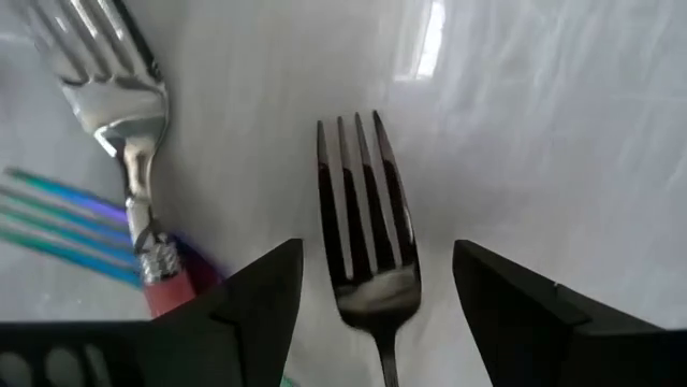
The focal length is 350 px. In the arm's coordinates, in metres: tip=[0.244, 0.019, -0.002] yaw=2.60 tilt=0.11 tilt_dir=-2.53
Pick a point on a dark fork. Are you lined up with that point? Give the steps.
Dark fork: pixel (376, 295)
Where the gripper would land: (381, 256)
Offset right in the picture ≈ -0.003 m
Offset up in the picture ≈ -0.004 m
Picture right, in the arm's axes = (cos(yaw), sin(yaw)) = (cos(2.60), sin(2.60)) = (-0.857, 0.516)
Picture up, in the arm's axes = (-sin(yaw), cos(yaw)) = (-0.516, -0.857)
Move = offset right × picture right + offset up × picture up = -0.003 × (-0.857, 0.516) + (-0.004) × (-0.516, -0.857) = (0.005, 0.002) m
Target = tip + move = (0.244, 0.019) + (0.005, 0.002) = (0.249, 0.021) m
Length of the move = √(0.005² + 0.002²) = 0.005 m
Lined up (within 0.02 m)? 0.005 < 0.02, so yes
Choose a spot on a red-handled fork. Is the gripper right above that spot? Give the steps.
Red-handled fork: pixel (134, 161)
Where the gripper would land: (381, 256)
Offset right in the picture ≈ -0.073 m
Offset up in the picture ≈ 0.030 m
Picture right, in the arm's axes = (cos(yaw), sin(yaw)) = (cos(2.60), sin(2.60)) = (-0.857, 0.516)
Picture up, in the arm's axes = (-sin(yaw), cos(yaw)) = (-0.516, -0.857)
Move = offset right × picture right + offset up × picture up = -0.073 × (-0.857, 0.516) + 0.030 × (-0.516, -0.857) = (0.047, -0.063) m
Target = tip + move = (0.244, 0.019) + (0.047, -0.063) = (0.291, -0.044) m
Length of the move = √(0.047² + (-0.063)²) = 0.079 m
Lined up (within 0.02 m)? 0.079 ≥ 0.02, so no
